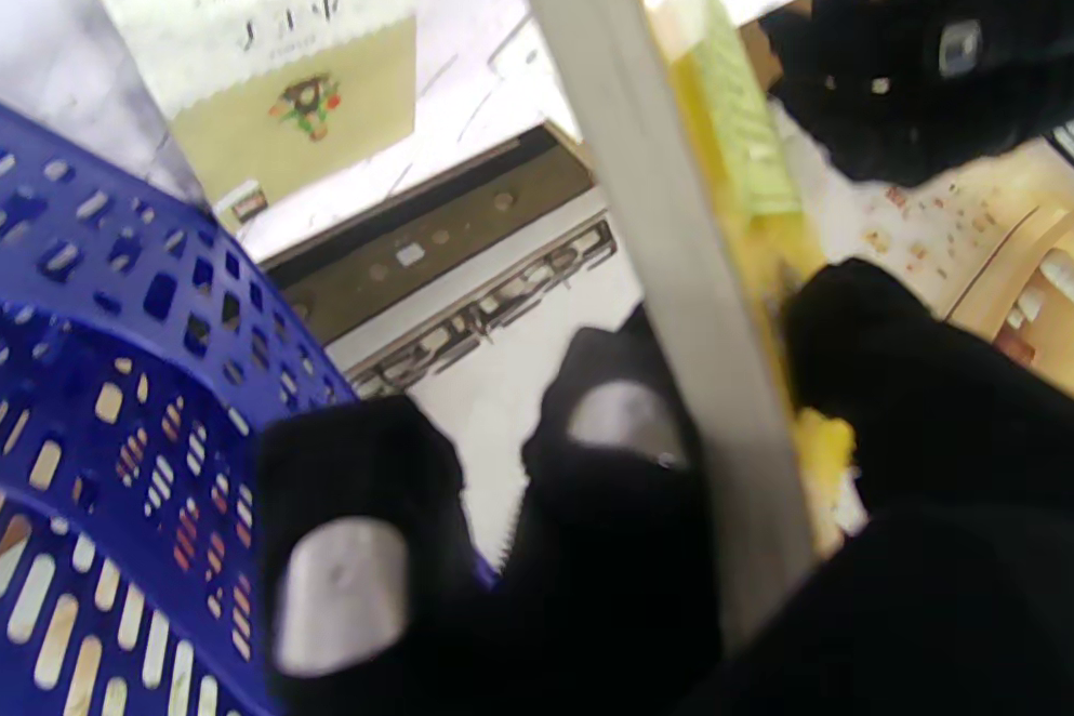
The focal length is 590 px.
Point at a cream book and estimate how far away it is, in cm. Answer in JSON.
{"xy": [272, 50], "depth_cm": 28.4}
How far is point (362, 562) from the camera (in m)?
0.069
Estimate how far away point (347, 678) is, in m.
0.065
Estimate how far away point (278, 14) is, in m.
0.272
